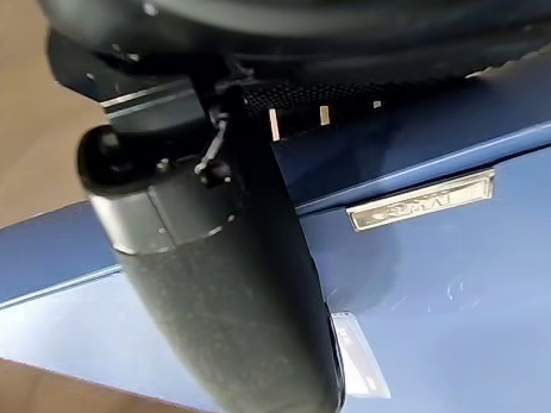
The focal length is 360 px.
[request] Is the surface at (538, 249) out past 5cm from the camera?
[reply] yes
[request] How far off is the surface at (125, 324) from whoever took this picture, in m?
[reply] Looks like 0.128m.
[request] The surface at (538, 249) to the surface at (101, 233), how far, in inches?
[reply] Roughly 5.6in.
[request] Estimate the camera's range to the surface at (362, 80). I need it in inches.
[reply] About 2.5in.
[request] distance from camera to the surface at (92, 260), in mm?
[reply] Its depth is about 122mm.
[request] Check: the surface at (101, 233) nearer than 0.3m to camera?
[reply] yes
